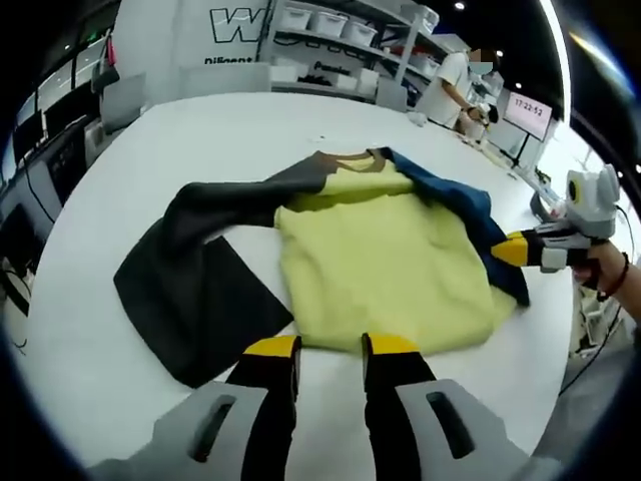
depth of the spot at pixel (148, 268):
10.9 cm.
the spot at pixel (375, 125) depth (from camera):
55.3 cm.
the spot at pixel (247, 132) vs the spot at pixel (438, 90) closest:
The spot at pixel (247, 132).
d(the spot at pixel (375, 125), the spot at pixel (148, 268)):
63.1 cm.
